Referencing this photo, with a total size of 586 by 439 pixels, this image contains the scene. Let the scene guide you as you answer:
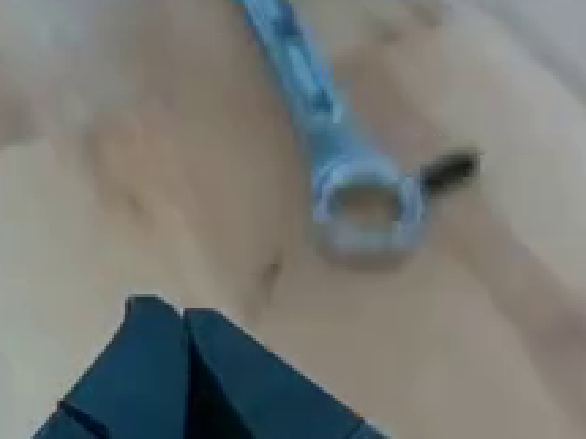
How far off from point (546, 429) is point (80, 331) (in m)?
0.08

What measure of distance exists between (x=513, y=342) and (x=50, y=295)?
0.277 ft

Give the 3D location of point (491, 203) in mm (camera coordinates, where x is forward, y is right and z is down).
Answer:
(185, 37, -3)

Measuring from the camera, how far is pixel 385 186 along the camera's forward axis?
180mm

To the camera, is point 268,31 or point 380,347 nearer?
point 380,347

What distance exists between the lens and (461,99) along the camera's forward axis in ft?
0.67

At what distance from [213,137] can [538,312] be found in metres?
0.07

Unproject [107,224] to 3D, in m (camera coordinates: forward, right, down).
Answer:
(0.180, -0.038, 0.001)

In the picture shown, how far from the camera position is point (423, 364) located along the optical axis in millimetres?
162

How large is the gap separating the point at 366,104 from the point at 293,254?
0.04 meters

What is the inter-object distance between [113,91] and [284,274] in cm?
6.6

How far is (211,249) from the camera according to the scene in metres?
0.18

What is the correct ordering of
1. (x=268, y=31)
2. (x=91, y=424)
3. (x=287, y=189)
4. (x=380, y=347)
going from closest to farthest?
(x=91, y=424) < (x=380, y=347) < (x=287, y=189) < (x=268, y=31)

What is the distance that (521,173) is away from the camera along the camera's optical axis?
0.19 m

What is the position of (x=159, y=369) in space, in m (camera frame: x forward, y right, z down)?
(0.083, -0.013, 0.014)

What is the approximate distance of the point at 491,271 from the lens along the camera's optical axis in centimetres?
17.5

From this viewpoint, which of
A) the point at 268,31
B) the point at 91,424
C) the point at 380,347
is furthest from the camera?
the point at 268,31

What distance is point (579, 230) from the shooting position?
0.597 feet

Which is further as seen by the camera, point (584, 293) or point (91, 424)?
point (584, 293)

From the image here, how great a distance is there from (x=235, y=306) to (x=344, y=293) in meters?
0.02

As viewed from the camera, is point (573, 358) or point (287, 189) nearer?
point (573, 358)

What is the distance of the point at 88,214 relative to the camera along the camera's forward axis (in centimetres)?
18.1

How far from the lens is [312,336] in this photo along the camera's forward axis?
0.16 meters
